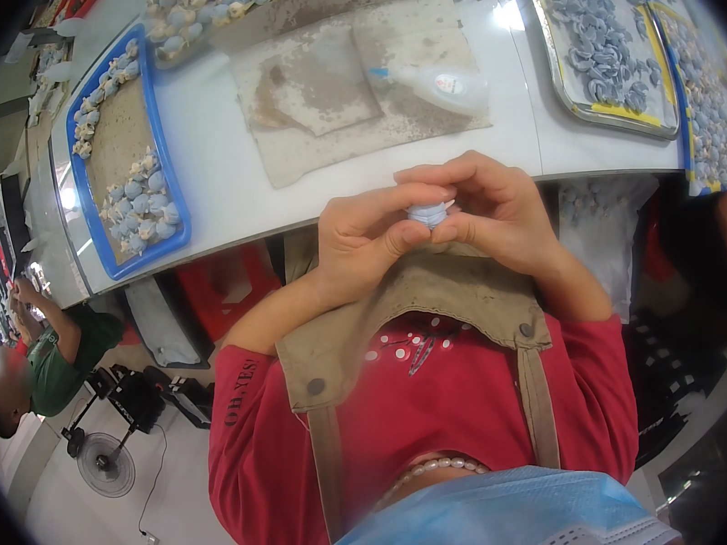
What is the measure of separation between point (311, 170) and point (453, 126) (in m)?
0.145

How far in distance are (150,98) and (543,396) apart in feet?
1.651

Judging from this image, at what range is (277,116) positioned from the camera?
0.233 metres

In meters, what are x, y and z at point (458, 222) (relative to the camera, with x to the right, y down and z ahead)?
(0.062, -0.033, 0.174)

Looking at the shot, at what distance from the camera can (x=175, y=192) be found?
0.863 ft

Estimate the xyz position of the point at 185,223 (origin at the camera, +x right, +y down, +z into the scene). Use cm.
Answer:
(-20.7, -5.7, 27.3)

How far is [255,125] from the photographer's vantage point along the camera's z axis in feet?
0.785

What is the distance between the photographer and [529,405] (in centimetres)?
15.5

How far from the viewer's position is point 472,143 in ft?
0.764

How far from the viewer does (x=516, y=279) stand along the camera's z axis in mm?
256

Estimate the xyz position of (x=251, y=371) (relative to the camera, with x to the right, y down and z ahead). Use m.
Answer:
(-0.116, 0.102, 0.257)

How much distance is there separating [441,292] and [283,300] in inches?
6.05

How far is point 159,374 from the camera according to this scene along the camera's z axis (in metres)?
1.894

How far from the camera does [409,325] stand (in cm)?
22.1

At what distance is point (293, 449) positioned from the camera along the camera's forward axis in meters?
0.165
